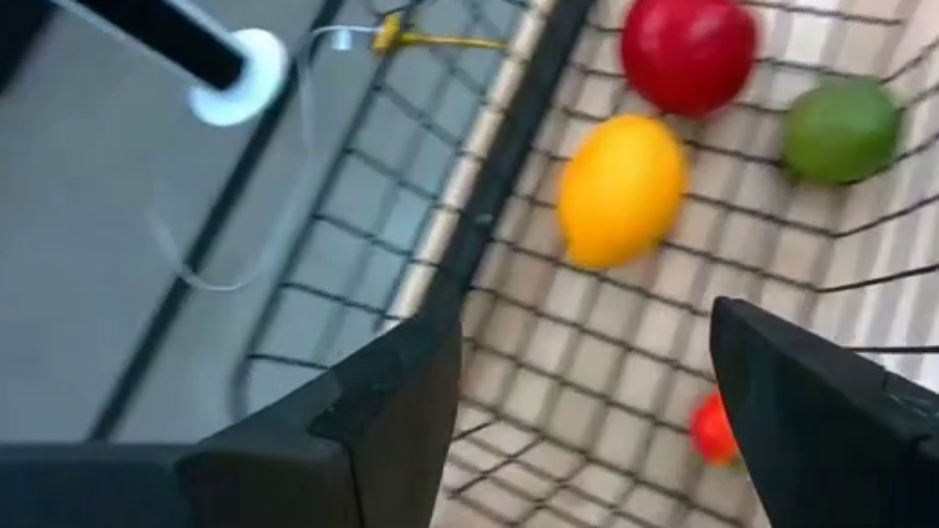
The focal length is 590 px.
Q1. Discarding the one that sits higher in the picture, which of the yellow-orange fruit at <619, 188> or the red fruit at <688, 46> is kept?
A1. the yellow-orange fruit

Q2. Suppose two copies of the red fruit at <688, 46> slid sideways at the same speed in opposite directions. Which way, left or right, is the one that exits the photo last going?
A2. left

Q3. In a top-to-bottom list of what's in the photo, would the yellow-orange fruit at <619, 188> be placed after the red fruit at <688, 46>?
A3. yes

